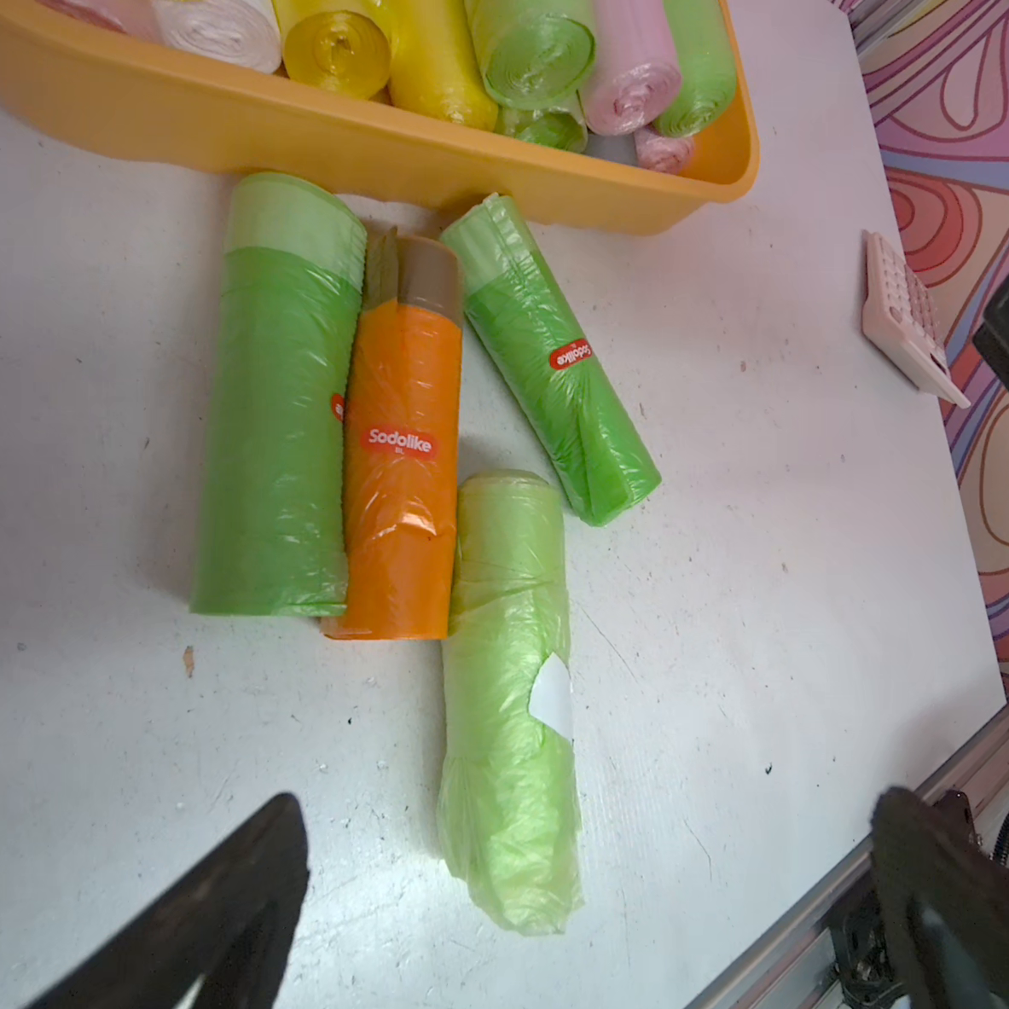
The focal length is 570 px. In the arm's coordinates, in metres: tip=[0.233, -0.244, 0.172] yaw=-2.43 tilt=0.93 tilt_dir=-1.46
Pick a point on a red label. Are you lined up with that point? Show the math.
Red label: pixel (384, 438)
Going straight down, the gripper lands at: (331, 733)
Gap right in the picture ~ -0.002 m
Gap up in the picture ~ 0.098 m
Picture right, in the arm's axes = (cos(yaw), sin(yaw)) = (cos(-2.43), sin(-2.43)) = (-0.757, -0.653)
Picture up, in the arm's axes = (-sin(yaw), cos(yaw)) = (0.653, -0.757)
Move = gap right * picture right + gap up * picture up = -0.002 * (-0.757, -0.653) + 0.098 * (0.653, -0.757) = (0.066, -0.073) m
Target = tip + move = (0.233, -0.244) + (0.066, -0.073) = (0.299, -0.317) m
Length of the move = sqrt(0.066**2 + (-0.073)**2) = 0.098 m
Lined up (within 0.02 m)? 0.098 >= 0.02, so no
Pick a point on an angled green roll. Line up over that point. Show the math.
Angled green roll: pixel (292, 264)
Going straight down, the gripper lands at: (331, 733)
Gap right in the picture ~ -0.038 m
Gap up in the picture ~ 0.152 m
Picture right, in the arm's axes = (cos(yaw), sin(yaw)) = (cos(-2.43), sin(-2.43)) = (-0.757, -0.653)
Picture up, in the arm's axes = (-sin(yaw), cos(yaw)) = (0.653, -0.757)
Move = gap right * picture right + gap up * picture up = -0.038 * (-0.757, -0.653) + 0.152 * (0.653, -0.757) = (0.128, -0.090) m
Target = tip + move = (0.233, -0.244) + (0.128, -0.090) = (0.361, -0.334) m
Length of the move = sqrt(0.128**2 + (-0.090)**2) = 0.156 m
Lined up already (within 0.02 m)? 0.156 >= 0.02, so no
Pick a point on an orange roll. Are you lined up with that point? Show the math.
Orange roll: pixel (406, 350)
Going straight down, the gripper lands at: (331, 733)
Gap right in the picture ~ 0.002 m
Gap up in the picture ~ 0.131 m
Picture right, in the arm's axes = (cos(yaw), sin(yaw)) = (cos(-2.43), sin(-2.43)) = (-0.757, -0.653)
Picture up, in the arm's axes = (-sin(yaw), cos(yaw)) = (0.653, -0.757)
Move = gap right * picture right + gap up * picture up = 0.002 * (-0.757, -0.653) + 0.131 * (0.653, -0.757) = (0.084, -0.100) m
Target = tip + move = (0.233, -0.244) + (0.084, -0.100) = (0.317, -0.344) m
Length of the move = sqrt(0.084**2 + (-0.100)**2) = 0.131 m
Lined up (within 0.02 m)? 0.131 >= 0.02, so no
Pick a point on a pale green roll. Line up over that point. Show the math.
Pale green roll: pixel (531, 37)
Going straight down, the gripper lands at: (331, 733)
Gap right in the picture ~ 0.025 m
Gap up in the picture ~ 0.245 m
Picture right, in the arm's axes = (cos(yaw), sin(yaw)) = (cos(-2.43), sin(-2.43)) = (-0.757, -0.653)
Picture up, in the arm's axes = (-sin(yaw), cos(yaw)) = (0.653, -0.757)
Move = gap right * picture right + gap up * picture up = 0.025 * (-0.757, -0.653) + 0.245 * (0.653, -0.757) = (0.141, -0.202) m
Target = tip + move = (0.233, -0.244) + (0.141, -0.202) = (0.374, -0.446) m
Length of the move = sqrt(0.141**2 + (-0.202)**2) = 0.246 m
Lined up already (within 0.02 m)? 0.246 >= 0.02, so no
